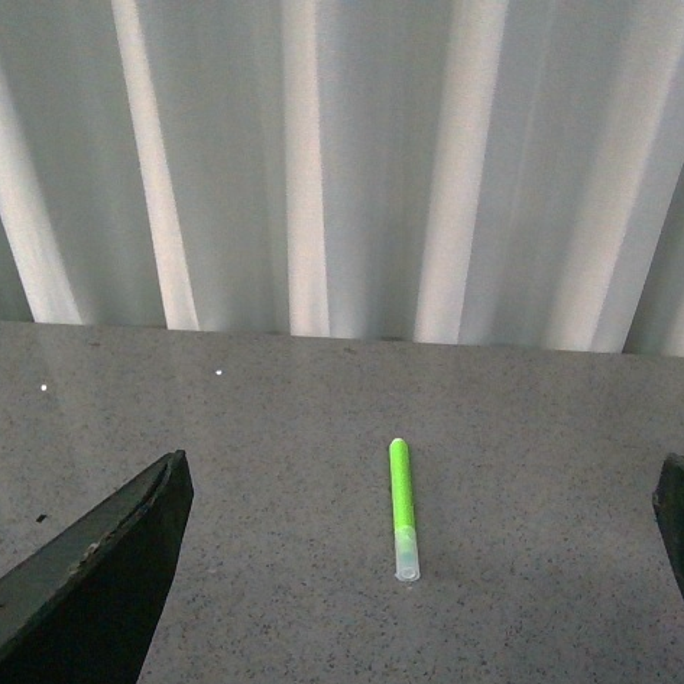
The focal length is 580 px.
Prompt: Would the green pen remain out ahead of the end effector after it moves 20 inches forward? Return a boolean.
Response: False

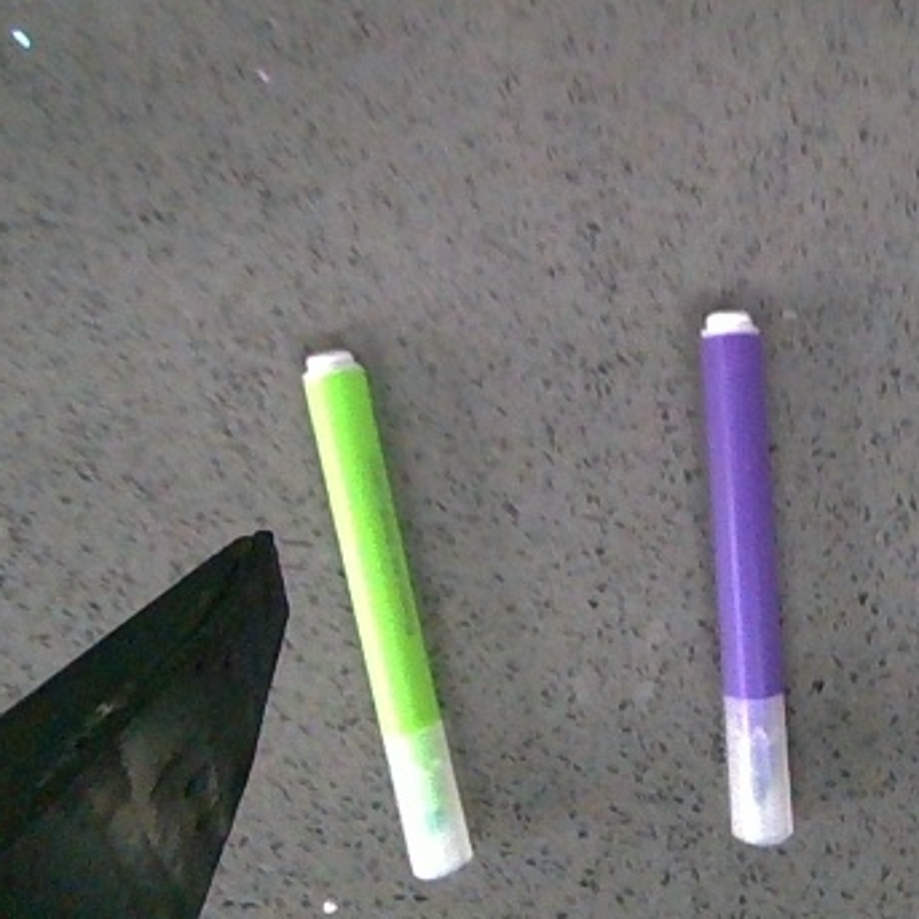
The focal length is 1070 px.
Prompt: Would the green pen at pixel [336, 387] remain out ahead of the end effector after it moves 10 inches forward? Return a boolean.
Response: False

